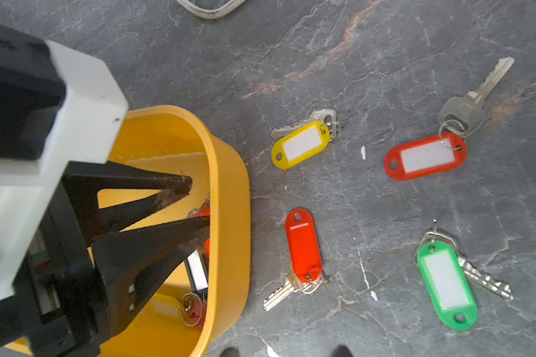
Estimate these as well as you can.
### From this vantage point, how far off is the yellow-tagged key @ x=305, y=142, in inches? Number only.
9.2

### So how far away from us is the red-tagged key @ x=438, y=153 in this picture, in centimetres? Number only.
19.7

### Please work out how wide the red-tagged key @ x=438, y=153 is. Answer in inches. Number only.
0.9

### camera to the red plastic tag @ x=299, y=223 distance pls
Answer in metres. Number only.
0.229

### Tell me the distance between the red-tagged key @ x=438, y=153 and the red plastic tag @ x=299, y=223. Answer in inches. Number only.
4.1

